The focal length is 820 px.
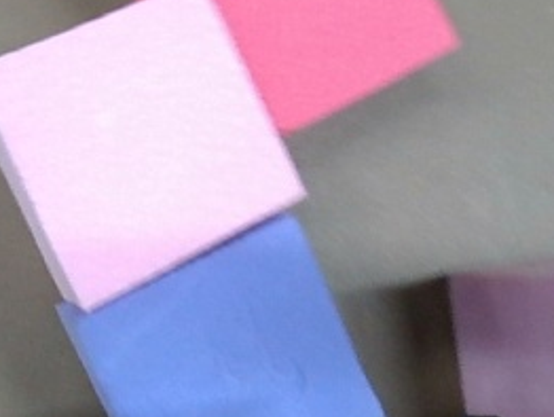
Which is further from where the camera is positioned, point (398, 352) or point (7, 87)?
point (398, 352)

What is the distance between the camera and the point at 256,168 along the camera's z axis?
0.201 meters

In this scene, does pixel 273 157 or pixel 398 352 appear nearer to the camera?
pixel 273 157

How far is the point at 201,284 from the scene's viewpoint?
19.8 cm

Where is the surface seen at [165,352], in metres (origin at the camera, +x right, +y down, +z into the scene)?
(-0.026, 0.033, 0.194)

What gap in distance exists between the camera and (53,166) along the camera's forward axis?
0.187 metres

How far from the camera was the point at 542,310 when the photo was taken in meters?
0.233

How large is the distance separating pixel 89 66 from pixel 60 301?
8.3 cm

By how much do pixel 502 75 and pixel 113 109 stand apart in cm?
16.1

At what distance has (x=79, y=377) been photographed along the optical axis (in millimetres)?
244

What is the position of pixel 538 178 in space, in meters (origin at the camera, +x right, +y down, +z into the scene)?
(0.094, -0.011, 0.297)

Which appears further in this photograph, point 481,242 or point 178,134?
point 481,242

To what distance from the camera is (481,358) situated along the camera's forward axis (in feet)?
0.878

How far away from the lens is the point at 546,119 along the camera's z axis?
0.984ft

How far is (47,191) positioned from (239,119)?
0.160 ft

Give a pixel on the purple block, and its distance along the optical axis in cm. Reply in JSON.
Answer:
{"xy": [223, 384], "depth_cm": 19.8}

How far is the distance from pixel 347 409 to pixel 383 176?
9.5 centimetres

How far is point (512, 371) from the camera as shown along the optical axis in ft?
0.823
